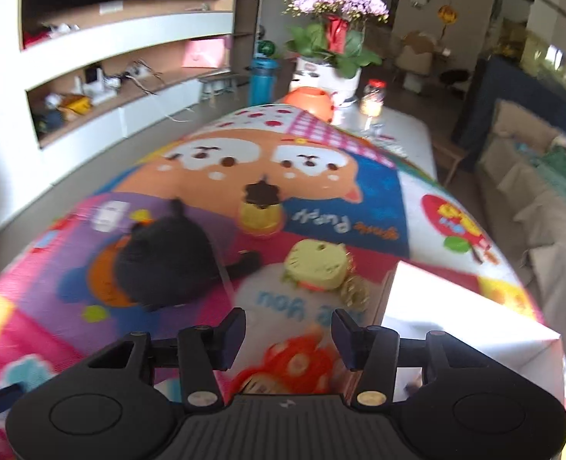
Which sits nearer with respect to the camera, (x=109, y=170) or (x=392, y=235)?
(x=392, y=235)

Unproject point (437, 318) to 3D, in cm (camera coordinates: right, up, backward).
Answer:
(13.2, -7.4, -21.1)

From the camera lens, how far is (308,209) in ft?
1.10

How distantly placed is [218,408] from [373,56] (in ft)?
4.02

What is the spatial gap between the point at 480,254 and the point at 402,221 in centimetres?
12.4

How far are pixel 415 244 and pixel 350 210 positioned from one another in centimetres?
8.9

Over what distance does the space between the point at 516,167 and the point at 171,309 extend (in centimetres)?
145.7

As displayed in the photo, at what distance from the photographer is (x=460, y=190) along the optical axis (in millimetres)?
1494

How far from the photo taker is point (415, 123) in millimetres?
1070

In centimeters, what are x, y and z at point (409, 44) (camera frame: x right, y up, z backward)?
(150.9, 228.2, -270.9)

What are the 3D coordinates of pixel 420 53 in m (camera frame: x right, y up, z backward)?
(1.623, 2.144, -2.681)

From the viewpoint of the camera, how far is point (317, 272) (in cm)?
25.2

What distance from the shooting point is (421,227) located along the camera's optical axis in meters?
0.34

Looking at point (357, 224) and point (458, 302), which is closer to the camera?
point (458, 302)

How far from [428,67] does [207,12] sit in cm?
266.6

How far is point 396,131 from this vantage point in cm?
93.7

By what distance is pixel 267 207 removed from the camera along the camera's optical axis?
0.28 m

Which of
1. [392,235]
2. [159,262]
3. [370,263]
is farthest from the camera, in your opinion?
[392,235]

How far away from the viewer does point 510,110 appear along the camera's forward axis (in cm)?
121.6

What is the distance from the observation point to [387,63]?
131.82 inches

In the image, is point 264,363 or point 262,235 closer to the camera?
point 264,363

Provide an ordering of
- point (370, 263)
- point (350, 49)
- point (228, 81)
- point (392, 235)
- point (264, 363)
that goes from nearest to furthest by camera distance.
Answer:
point (264, 363)
point (370, 263)
point (392, 235)
point (350, 49)
point (228, 81)

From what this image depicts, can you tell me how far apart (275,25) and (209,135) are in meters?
2.89
